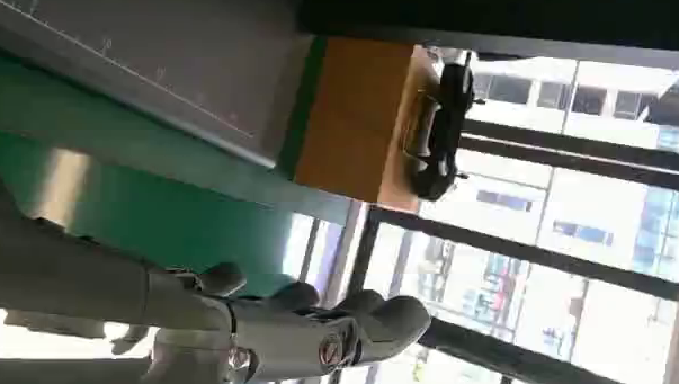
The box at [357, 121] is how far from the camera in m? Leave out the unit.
0.631

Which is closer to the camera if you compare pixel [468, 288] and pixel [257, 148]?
pixel [257, 148]

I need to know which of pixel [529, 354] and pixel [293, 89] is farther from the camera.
pixel [529, 354]

